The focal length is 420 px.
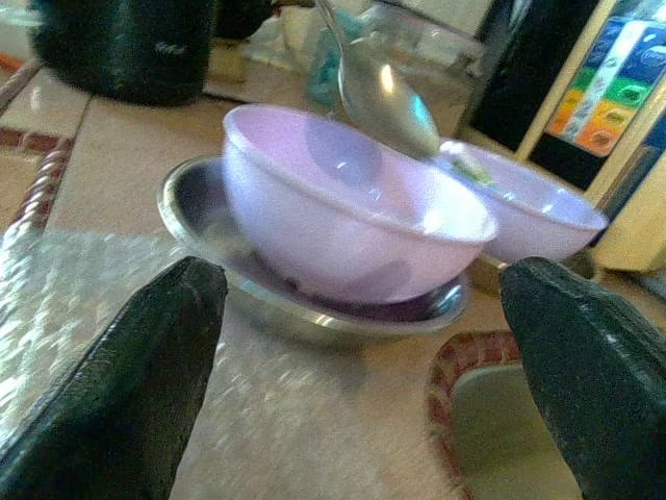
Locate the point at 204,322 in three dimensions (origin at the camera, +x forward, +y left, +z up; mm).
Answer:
(82, 25, -15)

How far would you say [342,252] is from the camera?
6.27 inches

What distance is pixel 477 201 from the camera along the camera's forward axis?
232 mm

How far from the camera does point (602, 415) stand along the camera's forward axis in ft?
0.22

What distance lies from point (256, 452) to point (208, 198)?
0.13 meters

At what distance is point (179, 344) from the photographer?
7.1 centimetres

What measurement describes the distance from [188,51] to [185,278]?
13.91 inches

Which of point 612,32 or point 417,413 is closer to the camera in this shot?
point 417,413

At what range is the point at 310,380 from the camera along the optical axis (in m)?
0.17

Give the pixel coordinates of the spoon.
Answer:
(384, 95)

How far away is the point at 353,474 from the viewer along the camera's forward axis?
138 mm

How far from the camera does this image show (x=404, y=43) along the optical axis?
0.38m

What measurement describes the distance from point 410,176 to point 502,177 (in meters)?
0.14

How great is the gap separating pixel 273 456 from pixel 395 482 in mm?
43

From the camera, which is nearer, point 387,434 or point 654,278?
point 387,434

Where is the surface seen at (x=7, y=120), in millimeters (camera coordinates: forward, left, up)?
(277, 216, 82)

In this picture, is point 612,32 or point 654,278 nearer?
point 612,32

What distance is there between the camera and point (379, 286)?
17.2 centimetres
